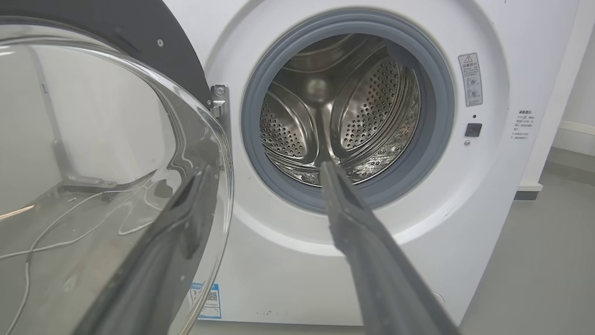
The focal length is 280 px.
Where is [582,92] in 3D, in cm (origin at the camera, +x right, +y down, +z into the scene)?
(140.0, -36.6, 140.3)

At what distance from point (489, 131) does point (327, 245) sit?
1.111 ft

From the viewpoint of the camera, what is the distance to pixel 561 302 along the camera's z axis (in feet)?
2.520

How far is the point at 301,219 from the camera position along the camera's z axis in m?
0.539

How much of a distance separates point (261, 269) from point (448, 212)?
366 millimetres

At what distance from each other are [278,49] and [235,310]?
54.5 centimetres

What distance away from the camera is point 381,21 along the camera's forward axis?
39.9 cm

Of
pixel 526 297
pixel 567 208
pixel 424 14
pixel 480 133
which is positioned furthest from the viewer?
pixel 567 208

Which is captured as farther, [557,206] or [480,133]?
[557,206]

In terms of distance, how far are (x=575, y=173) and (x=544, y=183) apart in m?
0.201

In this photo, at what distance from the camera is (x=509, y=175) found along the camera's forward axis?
1.619 feet

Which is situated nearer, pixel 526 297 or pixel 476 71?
pixel 476 71

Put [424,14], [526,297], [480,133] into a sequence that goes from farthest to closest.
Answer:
[526,297] > [480,133] > [424,14]

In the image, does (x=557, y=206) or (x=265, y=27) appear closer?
(x=265, y=27)

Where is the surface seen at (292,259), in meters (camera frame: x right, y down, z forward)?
(-0.010, 0.181, 0.558)

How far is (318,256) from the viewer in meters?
0.555

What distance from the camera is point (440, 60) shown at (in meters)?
0.426

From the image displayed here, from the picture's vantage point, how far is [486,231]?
1.784 feet

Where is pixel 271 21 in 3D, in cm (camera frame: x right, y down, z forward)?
(-3.8, -21.5, 39.8)

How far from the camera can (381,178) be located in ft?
1.777

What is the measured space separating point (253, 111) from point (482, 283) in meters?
0.808

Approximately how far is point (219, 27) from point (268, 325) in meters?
0.635

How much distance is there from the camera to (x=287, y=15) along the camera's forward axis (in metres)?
0.394
